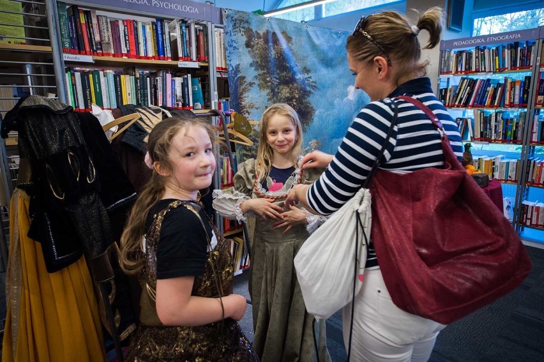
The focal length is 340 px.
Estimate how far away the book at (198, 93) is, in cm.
271.5
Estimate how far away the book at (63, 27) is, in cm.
210.7
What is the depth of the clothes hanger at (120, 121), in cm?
181.2
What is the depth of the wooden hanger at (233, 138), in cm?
235.3
